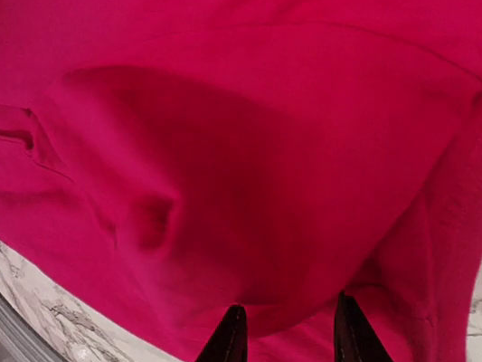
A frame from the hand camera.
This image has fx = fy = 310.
The red cloth seen at <268, 129>: still ahead of the fingertips after they advance 9 cm in the direction they face? Format: JSON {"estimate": false}
Relative to my fingertips, how far to the side is the red cloth seen at <268, 129> (centimetres)? Format: JSON Count left as positive. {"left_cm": 0.5}
To point my fingers straight at the red cloth seen at <268, 129>, up or down in my image? Format: JSON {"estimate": "up"}
